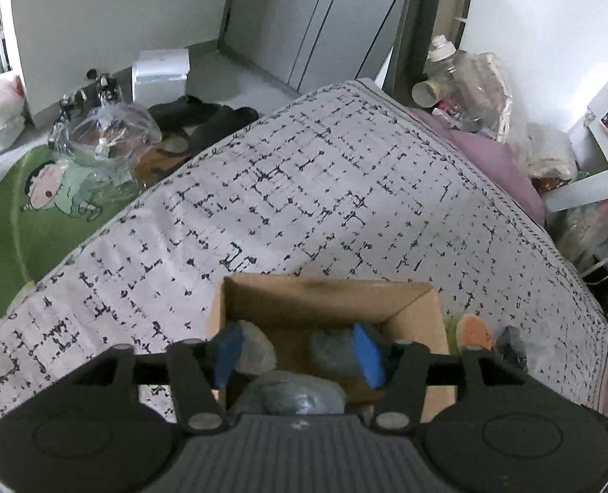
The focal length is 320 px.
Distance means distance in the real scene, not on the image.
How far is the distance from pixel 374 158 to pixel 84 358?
413mm

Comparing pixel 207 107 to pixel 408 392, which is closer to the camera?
pixel 408 392

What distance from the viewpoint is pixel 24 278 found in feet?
1.910

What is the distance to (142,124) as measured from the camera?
84.9cm

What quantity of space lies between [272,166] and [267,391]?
0.832 ft

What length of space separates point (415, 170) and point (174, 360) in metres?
0.430

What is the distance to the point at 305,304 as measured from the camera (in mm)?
233

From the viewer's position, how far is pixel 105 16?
2.365ft

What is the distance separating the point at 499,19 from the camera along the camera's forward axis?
0.624 meters

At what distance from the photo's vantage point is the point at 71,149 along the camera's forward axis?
2.343 ft

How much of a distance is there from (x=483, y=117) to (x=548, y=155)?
0.601 ft

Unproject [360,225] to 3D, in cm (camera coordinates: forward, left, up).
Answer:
(36.5, -6.5, 2.5)

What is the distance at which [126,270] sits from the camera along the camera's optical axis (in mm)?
256

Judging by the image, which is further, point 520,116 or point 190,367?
point 520,116

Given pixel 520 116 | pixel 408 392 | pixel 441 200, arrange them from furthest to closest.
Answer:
pixel 520 116 > pixel 441 200 > pixel 408 392

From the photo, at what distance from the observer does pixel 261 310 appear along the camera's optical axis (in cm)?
23.7

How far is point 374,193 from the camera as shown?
39.1 centimetres

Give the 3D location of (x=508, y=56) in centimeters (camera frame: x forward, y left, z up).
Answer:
(68.1, -61.4, 56.9)

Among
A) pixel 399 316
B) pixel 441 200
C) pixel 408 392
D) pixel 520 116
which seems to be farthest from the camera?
pixel 520 116

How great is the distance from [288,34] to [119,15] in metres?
0.672

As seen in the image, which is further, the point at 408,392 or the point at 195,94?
the point at 195,94

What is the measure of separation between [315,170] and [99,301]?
0.915 feet

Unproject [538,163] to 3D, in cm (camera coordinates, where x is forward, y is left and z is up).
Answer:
(58.2, -55.0, 19.6)
